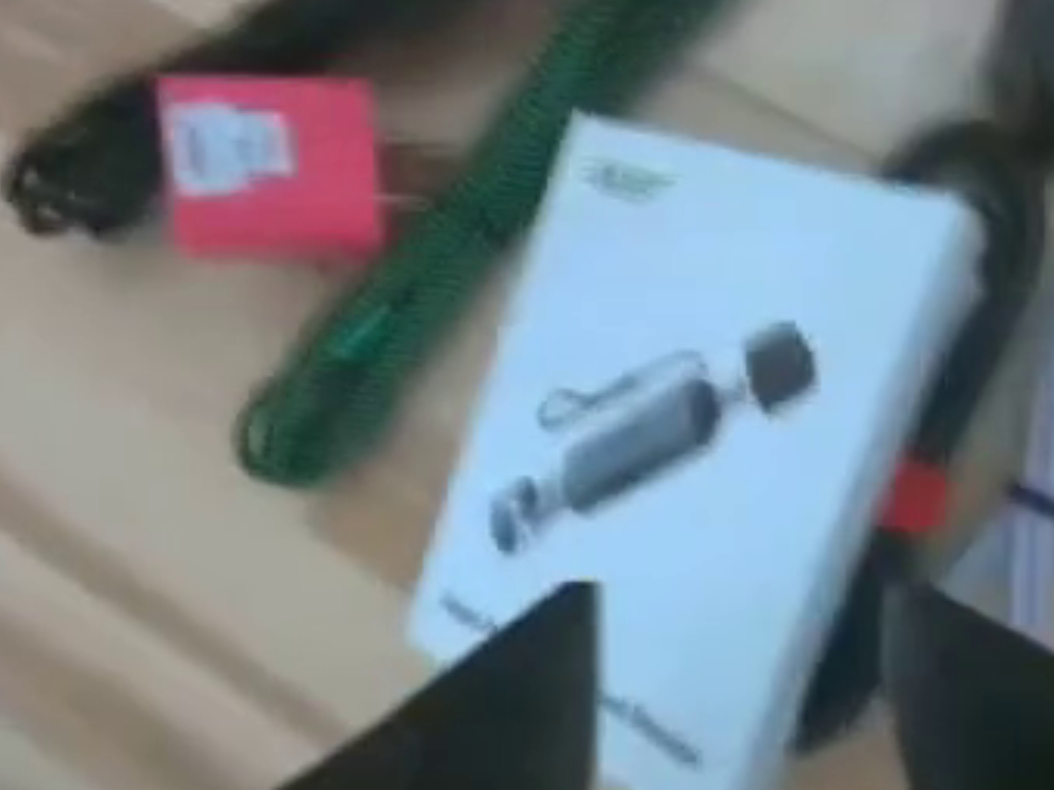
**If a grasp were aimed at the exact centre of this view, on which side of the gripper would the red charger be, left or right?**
left

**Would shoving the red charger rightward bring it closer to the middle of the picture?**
yes

